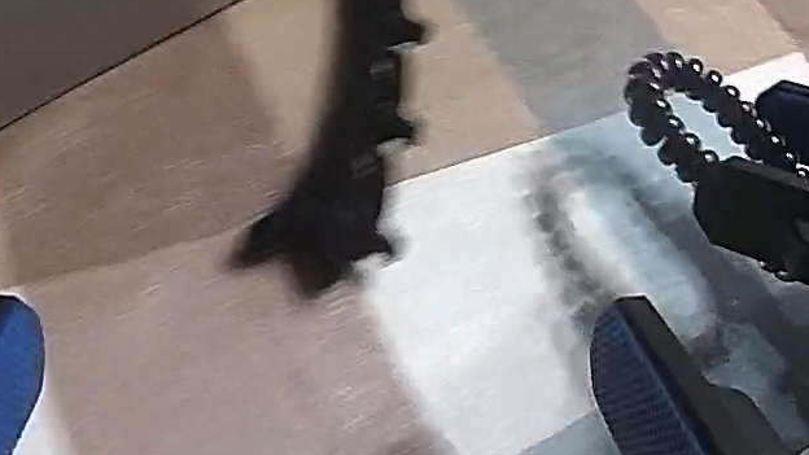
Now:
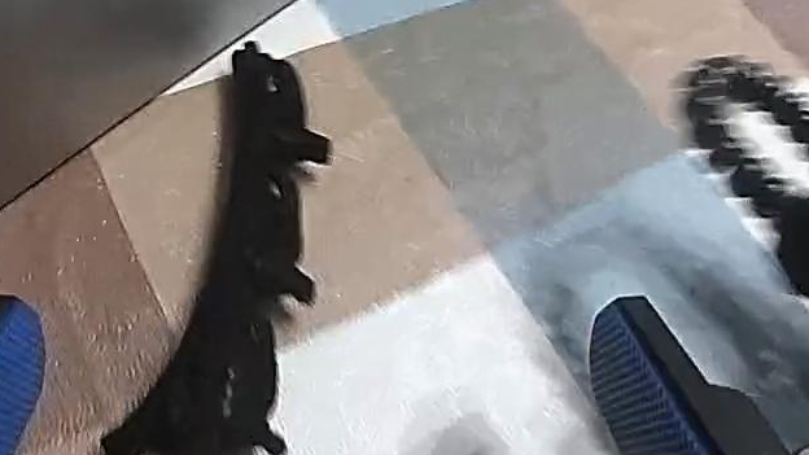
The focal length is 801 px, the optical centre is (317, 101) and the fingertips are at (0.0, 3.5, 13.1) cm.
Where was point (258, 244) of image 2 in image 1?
[376, 96]
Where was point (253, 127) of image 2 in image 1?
[363, 13]
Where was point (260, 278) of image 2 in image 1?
[378, 121]
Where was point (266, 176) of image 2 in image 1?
[371, 54]
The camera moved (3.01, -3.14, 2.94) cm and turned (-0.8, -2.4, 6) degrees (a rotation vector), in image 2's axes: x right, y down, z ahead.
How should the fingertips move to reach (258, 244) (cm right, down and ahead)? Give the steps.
Match in image 1: (376, 96)
Lens distortion: small
With the camera's turn undone = (376, 96) rotated by (0.8, 2.4, -6) degrees = (408, 77)
Parallax in y = 77 - 244 = -167 px
Pixels from centre = 77 - 101 = -24 px
Depth = (focal length * move down - pixels from centre * move ahead) / parallax = (801 * (-3.14) - (-24) * 2.94) / (-167) = (-2515.14 - (-70.56)) / (-167) = -2444.58 / (-167) = 14.6 cm
Right of the camera = (x - centre x) * depth / focal length = (258 - 317) * 14.6 / 801 = -1.1 cm
Down from the camera = (y - centre y) * depth / focal length = (244 - 101) * 14.6 / 801 = 2.6 cm
From the fingertips = (right, down, depth) - fingertips = (-1.1, 2.6, 14.6) - (0.0, 3.5, 13.1) = (-1.1, -0.9, 1.5) cm
Between the fingers? no
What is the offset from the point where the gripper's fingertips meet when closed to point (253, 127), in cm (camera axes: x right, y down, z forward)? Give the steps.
Match in image 1: (363, 13)
Lens distortion: small
With the camera's turn undone = (363, 13) rotated by (0.8, 2.4, -6) degrees = (387, -5)
Parallax in x = 387 - 253 = 134 px
Pixels from centre = 387 - 317 = 70 px
Depth = (focal length * move right - pixels from centre * move ahead) / parallax = (801 * 3.01 - 70 * 2.94) / 134 = (2411.01 - 205.8) / 134 = 2205.21 / 134 = 16.5 cm
Right of the camera = (x - centre x) * depth / focal length = (253 - 317) * 16.5 / 801 = -1.3 cm
Down from the camera = (y - centre y) * depth / focal length = (127 - 101) * 16.5 / 801 = 0.5 cm
From the fingertips = (right, down, depth) - fingertips = (-1.3, 0.5, 16.5) - (0.0, 3.5, 13.1) = (-1.3, -3.0, 3.4) cm
Between the fingers? no
